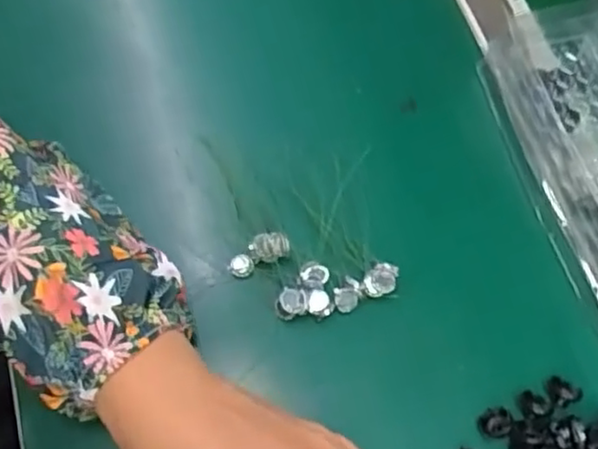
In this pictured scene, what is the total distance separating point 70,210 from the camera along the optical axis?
283mm

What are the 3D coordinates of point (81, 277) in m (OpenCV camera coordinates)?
(-0.087, 0.021, 0.254)

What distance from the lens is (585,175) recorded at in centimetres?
35.3

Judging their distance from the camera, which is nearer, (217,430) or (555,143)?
(217,430)

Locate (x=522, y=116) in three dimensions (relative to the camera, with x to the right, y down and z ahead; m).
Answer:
(0.126, -0.061, 0.373)

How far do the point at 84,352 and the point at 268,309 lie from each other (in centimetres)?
10.7

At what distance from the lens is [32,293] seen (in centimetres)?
25.4

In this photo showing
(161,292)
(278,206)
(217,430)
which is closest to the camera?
(217,430)

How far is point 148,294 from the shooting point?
0.902 ft

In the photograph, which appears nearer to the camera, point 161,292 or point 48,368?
point 48,368

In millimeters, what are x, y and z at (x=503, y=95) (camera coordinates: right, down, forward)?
(118, -74, 380)

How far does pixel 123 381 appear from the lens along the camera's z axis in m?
0.25

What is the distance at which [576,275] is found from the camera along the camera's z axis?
0.35m

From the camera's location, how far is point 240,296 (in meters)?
0.33

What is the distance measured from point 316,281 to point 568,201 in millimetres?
149

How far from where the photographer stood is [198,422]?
0.24m

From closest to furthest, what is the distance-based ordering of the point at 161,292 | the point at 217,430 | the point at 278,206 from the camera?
the point at 217,430 < the point at 161,292 < the point at 278,206

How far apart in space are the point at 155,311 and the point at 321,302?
90 millimetres

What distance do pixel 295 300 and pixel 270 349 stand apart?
0.03 m

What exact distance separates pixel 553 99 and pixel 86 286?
270 mm

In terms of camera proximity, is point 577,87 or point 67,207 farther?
point 577,87

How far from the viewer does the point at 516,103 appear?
1.228 ft

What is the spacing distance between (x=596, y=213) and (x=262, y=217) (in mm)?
177
